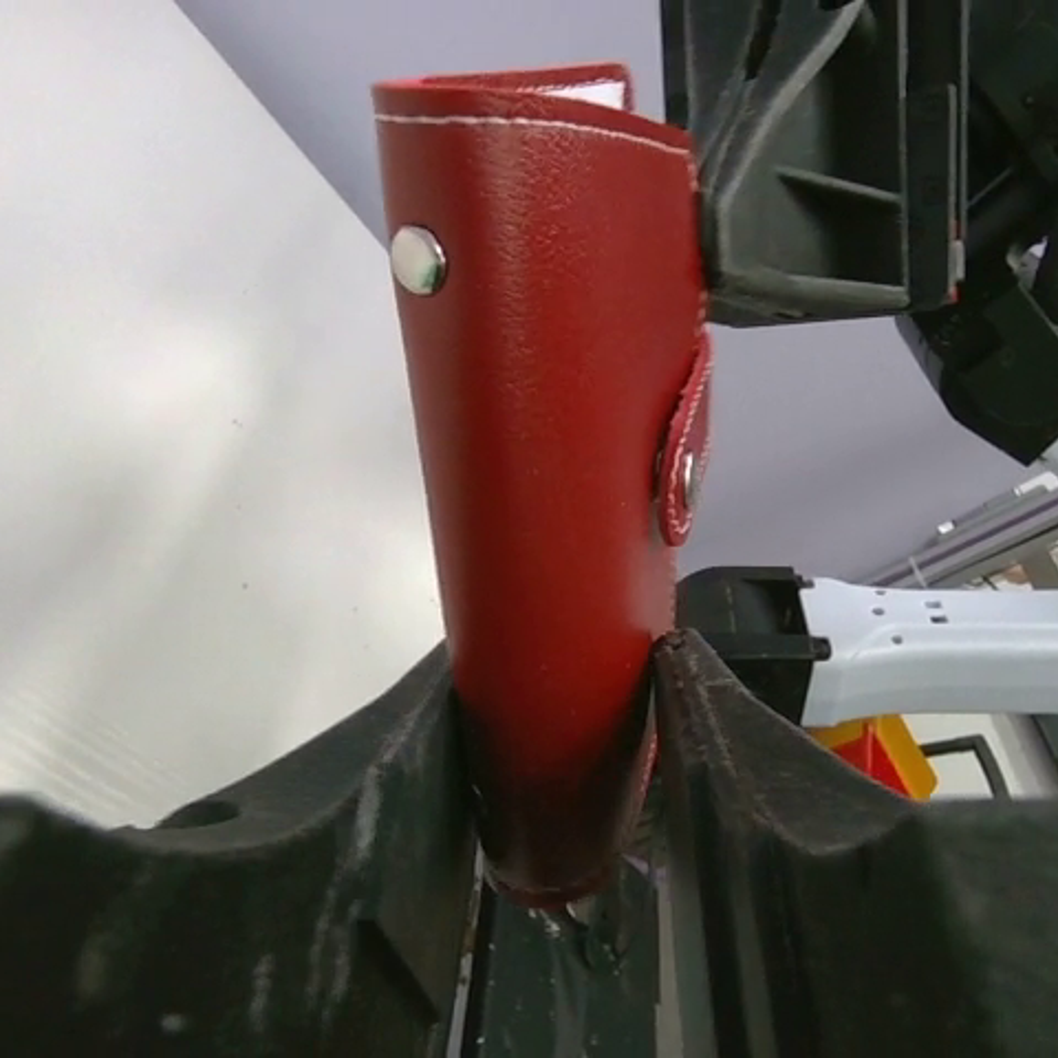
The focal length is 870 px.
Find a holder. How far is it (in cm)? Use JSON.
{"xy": [549, 441], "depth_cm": 9.6}
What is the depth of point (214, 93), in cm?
47.9
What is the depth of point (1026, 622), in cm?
42.2
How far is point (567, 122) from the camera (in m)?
0.085
